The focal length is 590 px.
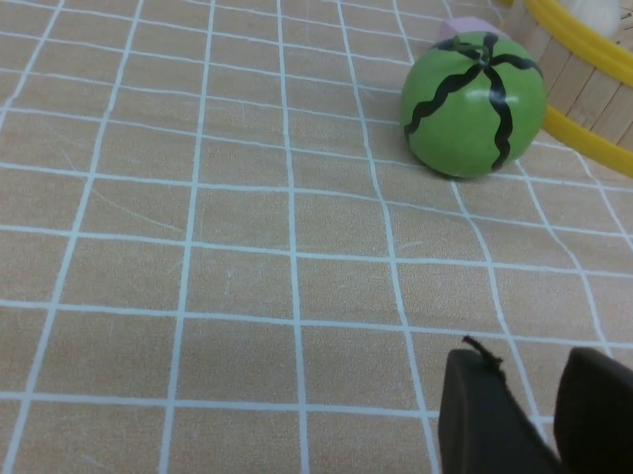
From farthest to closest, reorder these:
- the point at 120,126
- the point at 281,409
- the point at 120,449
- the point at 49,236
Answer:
the point at 120,126
the point at 49,236
the point at 281,409
the point at 120,449

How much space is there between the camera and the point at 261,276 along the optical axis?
0.259m

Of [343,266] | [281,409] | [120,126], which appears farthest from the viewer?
[120,126]

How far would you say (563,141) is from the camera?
0.394 metres

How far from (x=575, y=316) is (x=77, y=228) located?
230 mm

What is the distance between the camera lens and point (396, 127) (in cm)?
36.5

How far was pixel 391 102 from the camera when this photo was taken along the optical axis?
386mm

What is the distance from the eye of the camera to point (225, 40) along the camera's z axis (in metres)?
0.395

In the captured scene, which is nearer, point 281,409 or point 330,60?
point 281,409

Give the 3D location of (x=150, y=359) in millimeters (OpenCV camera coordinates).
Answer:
(-62, 46, 220)

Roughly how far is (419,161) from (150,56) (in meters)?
0.175

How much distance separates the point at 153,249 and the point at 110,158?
63 millimetres

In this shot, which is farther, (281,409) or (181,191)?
(181,191)

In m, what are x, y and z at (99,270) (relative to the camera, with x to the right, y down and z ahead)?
(-0.090, 0.014, 0.243)

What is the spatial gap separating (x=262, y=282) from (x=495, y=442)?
17.7 cm

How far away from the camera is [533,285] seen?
291 millimetres

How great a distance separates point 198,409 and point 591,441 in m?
0.142

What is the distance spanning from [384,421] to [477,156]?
15.0 cm

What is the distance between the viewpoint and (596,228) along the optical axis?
337mm

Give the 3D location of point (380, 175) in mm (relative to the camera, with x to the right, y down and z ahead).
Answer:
(35, -34, 327)

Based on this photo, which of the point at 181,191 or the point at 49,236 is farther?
the point at 181,191

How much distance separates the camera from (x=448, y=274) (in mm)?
284

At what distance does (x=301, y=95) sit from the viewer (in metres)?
0.368
